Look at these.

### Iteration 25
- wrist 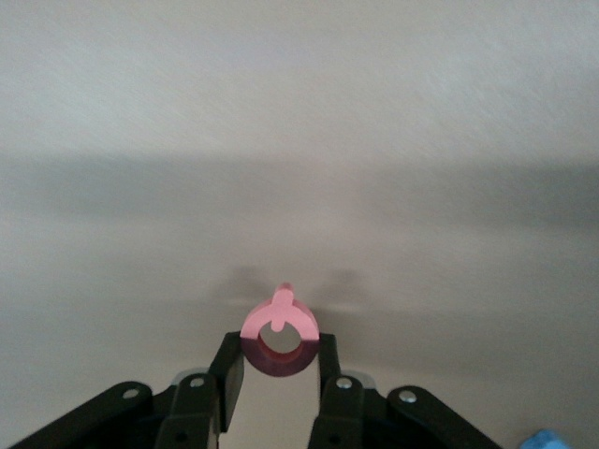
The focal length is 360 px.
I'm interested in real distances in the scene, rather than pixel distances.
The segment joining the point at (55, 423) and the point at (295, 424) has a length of fourteen centimetres.
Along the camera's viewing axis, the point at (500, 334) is nineteen centimetres out.
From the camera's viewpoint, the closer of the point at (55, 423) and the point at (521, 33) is the point at (55, 423).
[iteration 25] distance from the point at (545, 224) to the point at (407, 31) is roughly eleven centimetres

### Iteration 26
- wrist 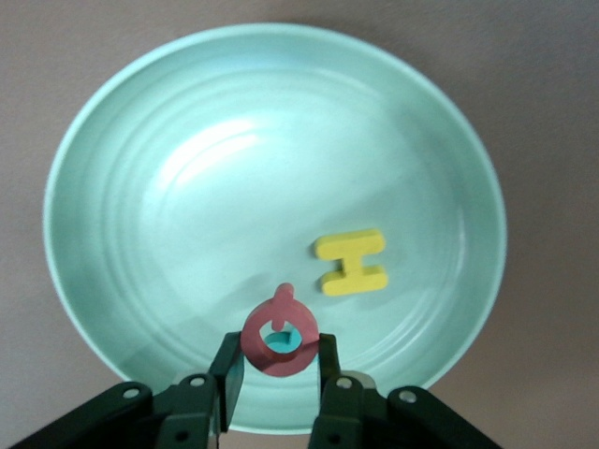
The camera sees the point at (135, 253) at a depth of eighteen centimetres.
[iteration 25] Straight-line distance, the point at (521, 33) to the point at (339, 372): sixteen centimetres.
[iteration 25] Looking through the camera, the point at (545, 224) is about seventeen centimetres away.
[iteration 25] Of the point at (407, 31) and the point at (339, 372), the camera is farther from the point at (407, 31).
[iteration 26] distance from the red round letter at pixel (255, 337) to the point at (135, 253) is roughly eight centimetres
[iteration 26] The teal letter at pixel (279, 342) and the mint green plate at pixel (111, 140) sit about eleven centimetres from each other.
